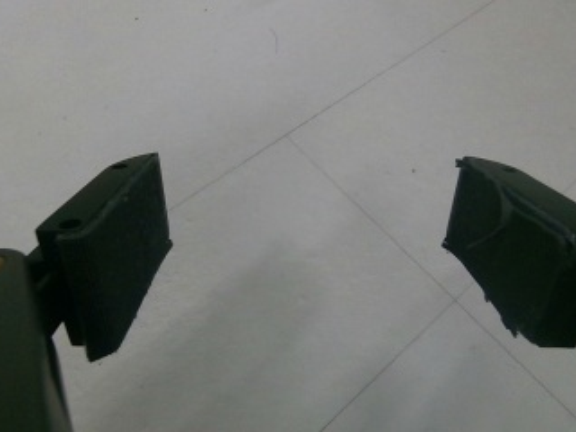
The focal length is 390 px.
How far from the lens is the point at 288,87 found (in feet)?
0.588

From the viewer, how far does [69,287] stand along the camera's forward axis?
0.072 m

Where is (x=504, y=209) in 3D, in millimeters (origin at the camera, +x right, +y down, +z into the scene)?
(46, -1, 83)

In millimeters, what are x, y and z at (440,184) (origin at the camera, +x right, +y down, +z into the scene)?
(60, -12, 155)

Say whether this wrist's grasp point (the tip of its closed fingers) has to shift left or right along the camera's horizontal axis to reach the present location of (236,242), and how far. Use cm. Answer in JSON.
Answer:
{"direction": "left", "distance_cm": 2.2}

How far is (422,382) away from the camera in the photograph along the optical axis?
0.122 metres

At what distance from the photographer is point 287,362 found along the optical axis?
0.124 m

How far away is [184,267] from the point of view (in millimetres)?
138

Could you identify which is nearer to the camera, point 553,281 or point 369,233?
point 553,281

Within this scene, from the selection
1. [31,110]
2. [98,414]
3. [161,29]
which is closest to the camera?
[98,414]

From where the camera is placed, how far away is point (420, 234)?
145 millimetres

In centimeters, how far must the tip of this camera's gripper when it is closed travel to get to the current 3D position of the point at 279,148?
6.1

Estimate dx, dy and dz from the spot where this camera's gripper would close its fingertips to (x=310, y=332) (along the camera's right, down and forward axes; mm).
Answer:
(4, 43, 21)

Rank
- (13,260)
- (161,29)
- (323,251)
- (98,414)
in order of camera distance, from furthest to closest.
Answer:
(161,29), (323,251), (98,414), (13,260)

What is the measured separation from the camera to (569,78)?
0.184 meters

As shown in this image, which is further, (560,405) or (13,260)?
(560,405)

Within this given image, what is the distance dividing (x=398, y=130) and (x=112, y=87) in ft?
0.428

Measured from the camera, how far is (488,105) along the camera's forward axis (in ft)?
0.575

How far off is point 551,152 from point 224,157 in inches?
5.37

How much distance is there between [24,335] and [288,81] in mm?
154

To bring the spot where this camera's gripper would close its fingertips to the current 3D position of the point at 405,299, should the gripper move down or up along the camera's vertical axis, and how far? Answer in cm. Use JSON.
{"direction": "down", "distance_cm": 3.3}

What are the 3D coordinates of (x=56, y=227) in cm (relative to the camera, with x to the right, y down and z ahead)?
(-4.2, 0.2, 7.0)

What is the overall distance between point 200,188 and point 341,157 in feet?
0.191

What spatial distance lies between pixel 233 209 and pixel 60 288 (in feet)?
0.268

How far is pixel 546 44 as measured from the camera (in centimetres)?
19.5

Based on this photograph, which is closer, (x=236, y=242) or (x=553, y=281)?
(x=553, y=281)

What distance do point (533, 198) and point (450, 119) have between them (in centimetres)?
10.2
